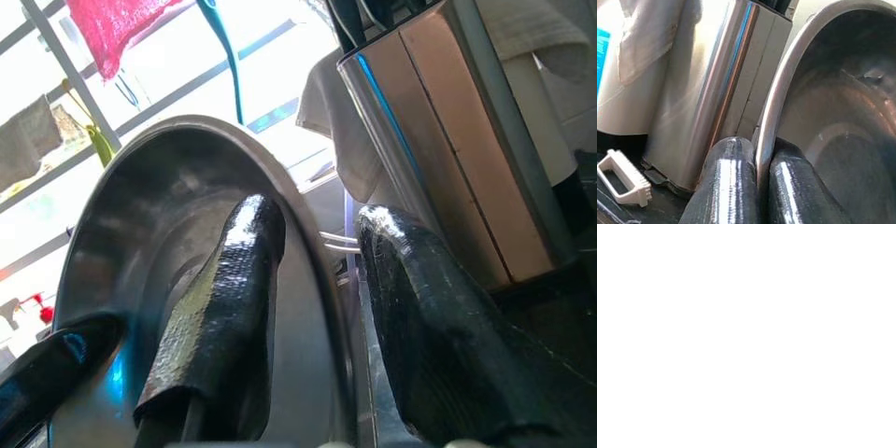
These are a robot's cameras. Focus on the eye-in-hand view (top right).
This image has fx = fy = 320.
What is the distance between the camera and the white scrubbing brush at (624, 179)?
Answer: Roughly 31.9cm from the viewpoint.
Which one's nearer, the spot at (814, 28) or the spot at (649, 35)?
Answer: The spot at (814, 28).
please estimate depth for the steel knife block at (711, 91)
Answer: Close to 34.5cm.
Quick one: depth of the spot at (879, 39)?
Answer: About 16.3cm from the camera.
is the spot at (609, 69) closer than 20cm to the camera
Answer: No
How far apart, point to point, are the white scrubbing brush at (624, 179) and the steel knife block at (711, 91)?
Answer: Looks like 13.4cm.
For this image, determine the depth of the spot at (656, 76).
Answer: Approximately 37.9cm.
